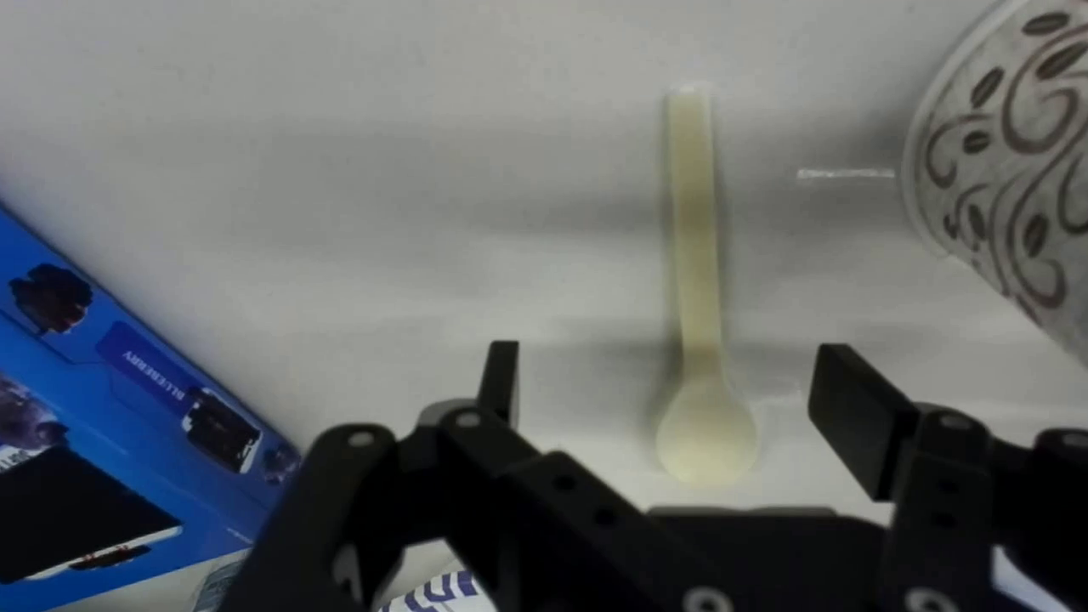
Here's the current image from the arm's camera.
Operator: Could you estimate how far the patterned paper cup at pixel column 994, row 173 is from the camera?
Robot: 13.2cm.
